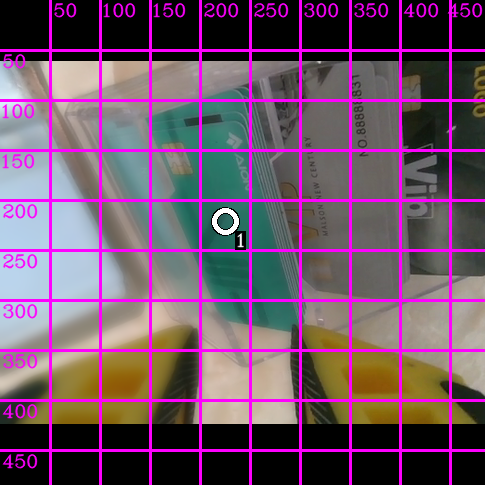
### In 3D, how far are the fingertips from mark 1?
about 38 mm

